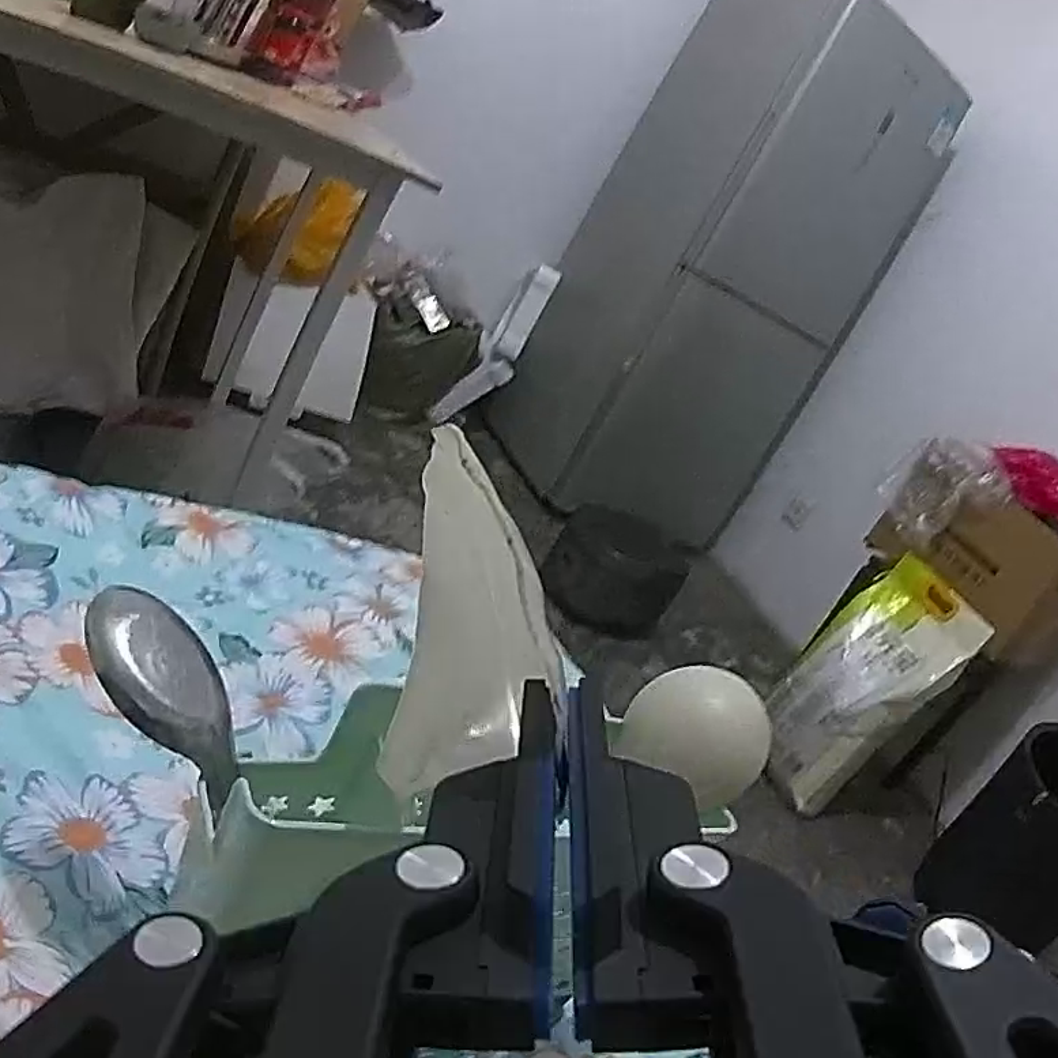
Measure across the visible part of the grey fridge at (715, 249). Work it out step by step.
Real span ≈ 82.3 cm
Opposite edges: (603, 183), (848, 327)
Span in the image = √((848 - 603)² + (327 - 183)²) = 284 px
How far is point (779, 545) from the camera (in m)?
2.466
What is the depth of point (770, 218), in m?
1.992
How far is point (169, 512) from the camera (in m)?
0.481
